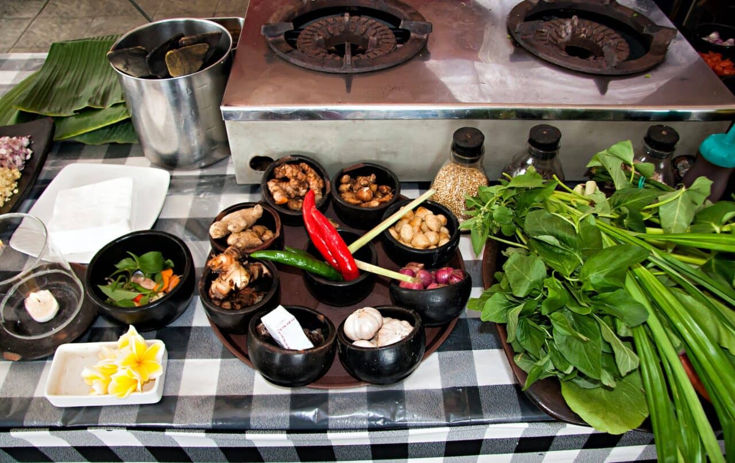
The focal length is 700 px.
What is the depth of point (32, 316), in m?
1.00
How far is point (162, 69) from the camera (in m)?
1.17
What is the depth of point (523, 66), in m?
1.16
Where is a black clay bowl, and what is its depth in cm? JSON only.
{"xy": [140, 247], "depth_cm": 103.4}
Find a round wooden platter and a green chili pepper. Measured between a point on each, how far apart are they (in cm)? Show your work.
Round wooden platter: pixel (333, 312), depth ~ 100.6 cm
Green chili pepper: pixel (300, 262), depth ~ 96.8 cm
Gap across the image ~ 8.7 cm
Depth gap = 100.6 - 96.8 = 3.8 cm
Distance = sqrt(gap across the image**2 + depth gap**2) = sqrt(8.7**2 + 3.8**2) = 9.5 cm
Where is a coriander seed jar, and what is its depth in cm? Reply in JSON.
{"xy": [461, 171], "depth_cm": 107.5}
